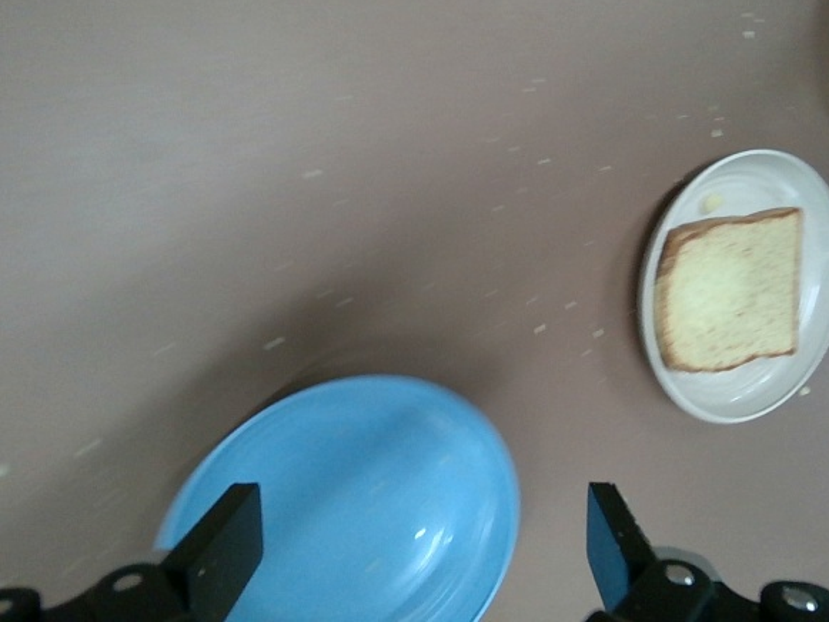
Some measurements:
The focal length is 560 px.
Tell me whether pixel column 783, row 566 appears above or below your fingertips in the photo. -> Pixel column 783, row 566 appears below the fingertips in the photo.
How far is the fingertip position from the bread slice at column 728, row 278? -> 316 mm, roughly.
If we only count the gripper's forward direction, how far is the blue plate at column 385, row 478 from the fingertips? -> Roughly 161 mm.
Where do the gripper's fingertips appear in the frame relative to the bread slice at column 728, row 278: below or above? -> The gripper's fingertips appear below the bread slice at column 728, row 278 in the frame.
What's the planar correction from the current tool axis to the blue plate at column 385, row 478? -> It's 35 mm left and 68 mm down.
